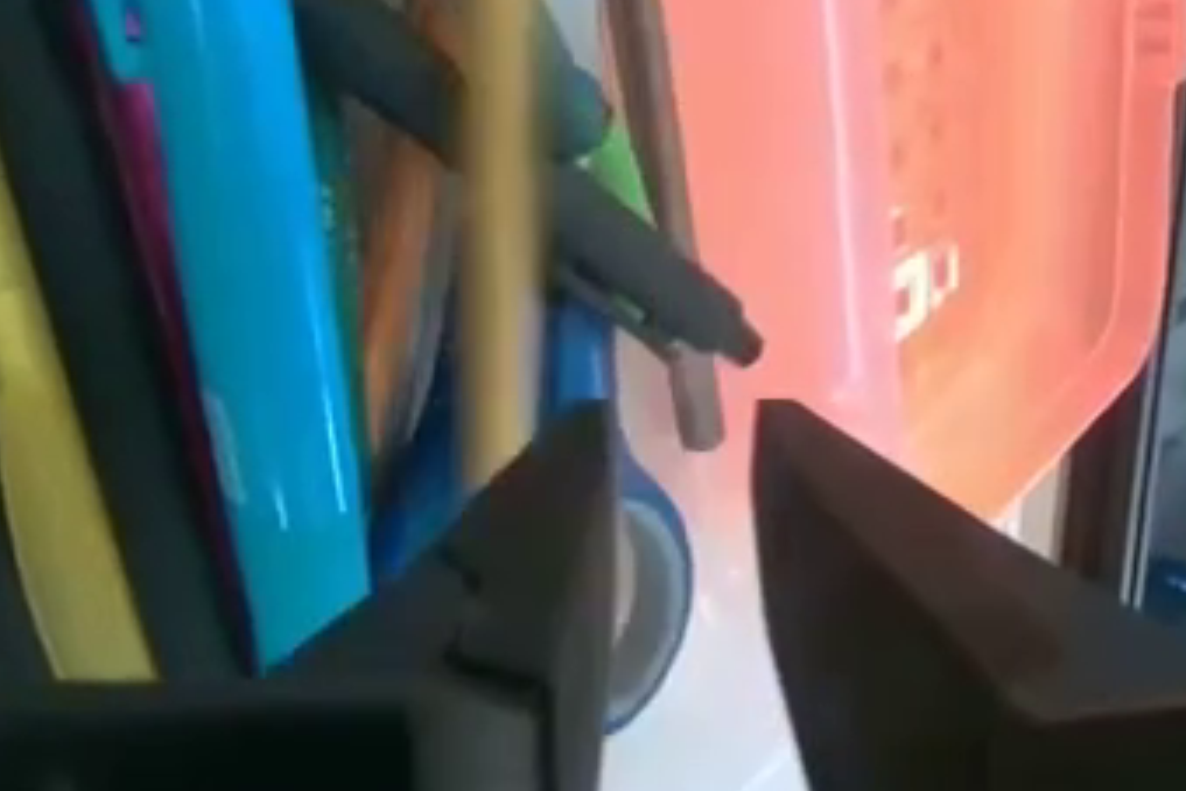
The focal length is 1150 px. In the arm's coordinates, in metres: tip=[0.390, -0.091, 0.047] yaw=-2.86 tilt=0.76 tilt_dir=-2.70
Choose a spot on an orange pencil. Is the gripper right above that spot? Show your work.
Orange pencil: at (495, 141)
Going straight down, the gripper lands at: (444, 351)
Gap right in the image ≈ 0.004 m
Gap up in the image ≈ 0.025 m
Image right, in the arm's axes = (cos(yaw), sin(yaw)) = (cos(-2.86), sin(-2.86)) = (-0.961, -0.278)
Image up, in the arm's axes = (-sin(yaw), cos(yaw)) = (0.278, -0.961)
Move = gap right · image right + gap up · image up = 0.004 · (-0.961, -0.278) + 0.025 · (0.278, -0.961) = (0.003, -0.025) m
Goal = tip + move = (0.390, -0.091) + (0.003, -0.025) = (0.393, -0.116) m
Distance to move = √(0.003² + (-0.025)²) = 0.025 m
Lined up (within 0.02 m)? 0.025 ≥ 0.02, so no
